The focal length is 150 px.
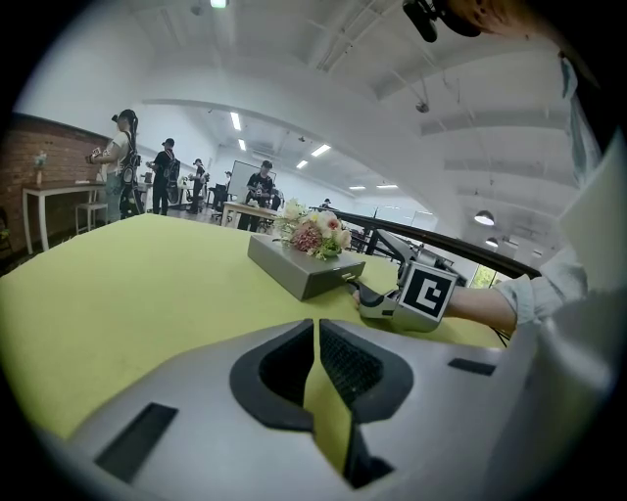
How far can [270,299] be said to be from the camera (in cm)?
20.1

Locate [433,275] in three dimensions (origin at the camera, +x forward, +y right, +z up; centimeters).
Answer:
(13.3, 12.8, -2.8)

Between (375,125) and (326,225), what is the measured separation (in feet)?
10.448

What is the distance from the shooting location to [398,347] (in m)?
0.062

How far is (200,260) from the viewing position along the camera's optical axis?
0.756 ft

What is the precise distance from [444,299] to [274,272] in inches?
9.57

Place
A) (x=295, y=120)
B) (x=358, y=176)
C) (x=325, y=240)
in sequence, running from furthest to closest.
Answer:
(x=358, y=176), (x=295, y=120), (x=325, y=240)

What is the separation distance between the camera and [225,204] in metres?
1.539

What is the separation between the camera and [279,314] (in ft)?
0.583

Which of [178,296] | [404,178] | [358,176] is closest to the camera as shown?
[178,296]

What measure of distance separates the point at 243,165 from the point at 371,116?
10.044 feet

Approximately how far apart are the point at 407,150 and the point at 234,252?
3.839m

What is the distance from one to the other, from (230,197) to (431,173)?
529.2 cm

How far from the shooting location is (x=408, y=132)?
7.876 feet

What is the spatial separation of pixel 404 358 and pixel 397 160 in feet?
11.844

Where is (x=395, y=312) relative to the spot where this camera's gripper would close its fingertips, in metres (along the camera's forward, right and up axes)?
(0.048, 0.090, -0.023)

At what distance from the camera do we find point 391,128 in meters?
2.288

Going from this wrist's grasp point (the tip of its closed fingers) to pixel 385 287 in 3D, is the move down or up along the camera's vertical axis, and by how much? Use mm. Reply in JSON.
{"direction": "down", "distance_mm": 54}

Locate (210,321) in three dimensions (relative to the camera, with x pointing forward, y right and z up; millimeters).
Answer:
(129, -110, -77)

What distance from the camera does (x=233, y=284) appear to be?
0.206 metres

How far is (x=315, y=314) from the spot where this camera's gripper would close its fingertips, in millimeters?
96

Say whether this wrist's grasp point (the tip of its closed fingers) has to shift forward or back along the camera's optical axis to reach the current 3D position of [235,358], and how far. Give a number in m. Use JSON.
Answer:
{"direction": "back", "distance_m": 0.054}

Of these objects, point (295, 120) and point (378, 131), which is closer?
point (295, 120)

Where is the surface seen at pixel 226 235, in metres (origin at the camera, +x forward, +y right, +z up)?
(0.407, -0.262, 0.042)

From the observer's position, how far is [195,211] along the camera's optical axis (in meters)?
3.565

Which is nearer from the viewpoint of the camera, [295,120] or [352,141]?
[295,120]
